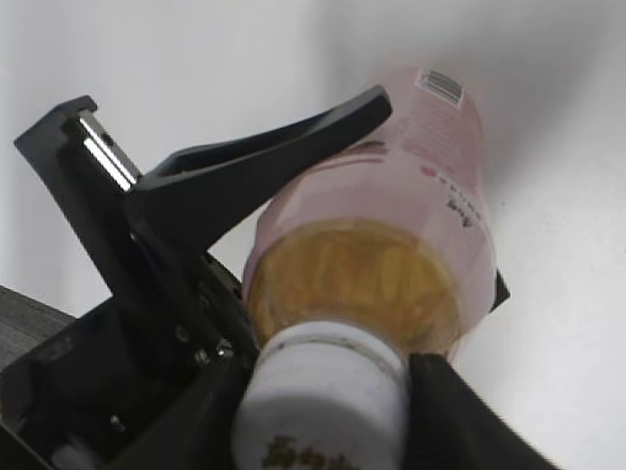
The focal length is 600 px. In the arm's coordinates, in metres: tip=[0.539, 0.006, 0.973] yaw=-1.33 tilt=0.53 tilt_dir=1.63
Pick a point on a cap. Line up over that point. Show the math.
Cap: pixel (325, 423)
Spot straight below the gripper: (529, 205)
Error right in the picture ≈ 0.014 m (measured parallel to the ground, though from here the point appears left of the landing spot)
Error up in the picture ≈ 0.014 m (measured parallel to the ground, though from here the point appears below the landing spot)
Picture right, in the arm's axes = (cos(yaw), sin(yaw)) = (cos(-1.33), sin(-1.33)) = (0.238, -0.971)
Picture up, in the arm's axes = (-sin(yaw), cos(yaw)) = (0.971, 0.238)
Move = error right · picture right + error up · picture up = 0.014 · (0.238, -0.971) + 0.014 · (0.971, 0.238) = (0.017, -0.010) m
Goal = tip + move = (0.539, 0.006) + (0.017, -0.010) = (0.556, -0.004) m
Distance to move = √(0.017² + (-0.010)²) = 0.01972 m
Lined up already (within 0.02 m)? 0.01972 < 0.02, so yes
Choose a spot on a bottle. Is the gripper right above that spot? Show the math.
Bottle: pixel (374, 262)
Spot straight below the gripper: (529, 205)
Error right in the picture ≈ 0.007 m (measured parallel to the ground, though from here the point appears left of the landing spot)
Error up in the picture ≈ 0.028 m (measured parallel to the ground, though from here the point appears below the landing spot)
Picture right, in the arm's axes = (cos(yaw), sin(yaw)) = (cos(-1.33), sin(-1.33)) = (0.238, -0.971)
Picture up, in the arm's axes = (-sin(yaw), cos(yaw)) = (0.971, 0.238)
Move = error right · picture right + error up · picture up = 0.007 · (0.238, -0.971) + 0.028 · (0.971, 0.238) = (0.029, 0.000) m
Goal = tip + move = (0.539, 0.006) + (0.029, 0.000) = (0.568, 0.006) m
Distance to move = √(0.029² + 0.000²) = 0.029 m
Lined up (within 0.02 m)? 0.029 ≥ 0.02, so no
